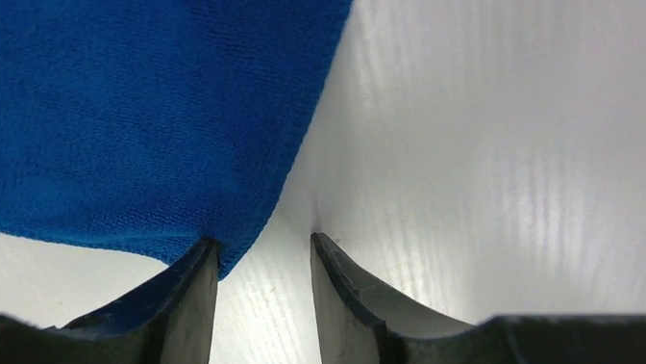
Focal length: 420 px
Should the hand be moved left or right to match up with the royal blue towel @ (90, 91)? Should be left.
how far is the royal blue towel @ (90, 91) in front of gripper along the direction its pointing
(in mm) 19 mm along the approach axis.
